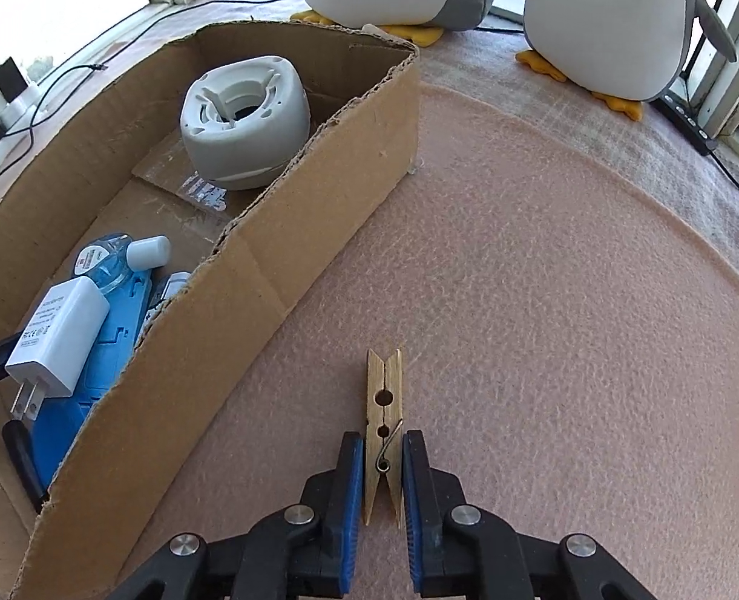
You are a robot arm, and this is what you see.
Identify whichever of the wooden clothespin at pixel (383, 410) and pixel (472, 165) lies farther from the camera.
Farther: pixel (472, 165)
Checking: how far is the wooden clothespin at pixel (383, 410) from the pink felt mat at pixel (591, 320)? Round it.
approx 9 cm
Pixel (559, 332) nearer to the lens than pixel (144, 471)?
nope
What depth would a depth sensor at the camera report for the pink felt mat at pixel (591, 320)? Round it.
Maybe 14 cm.
